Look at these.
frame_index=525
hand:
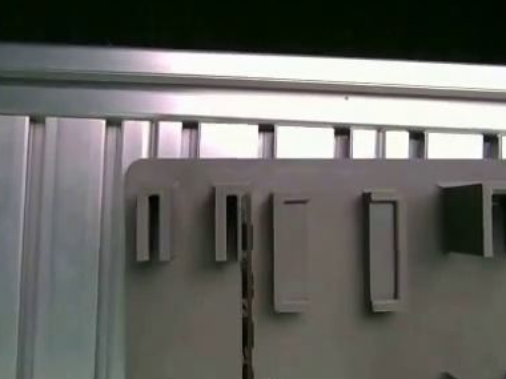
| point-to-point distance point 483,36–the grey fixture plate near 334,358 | 105.2 cm |
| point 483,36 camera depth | 113.4 cm |
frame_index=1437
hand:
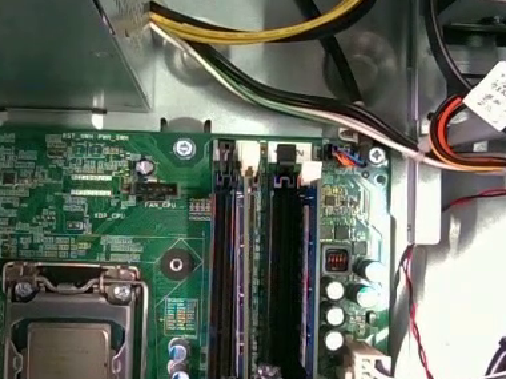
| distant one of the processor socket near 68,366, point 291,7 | point 291,7 |
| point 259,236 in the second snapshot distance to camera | 19.4 cm |
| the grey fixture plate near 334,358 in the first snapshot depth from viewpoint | 26.8 cm |
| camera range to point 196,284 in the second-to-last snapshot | 26.3 cm |
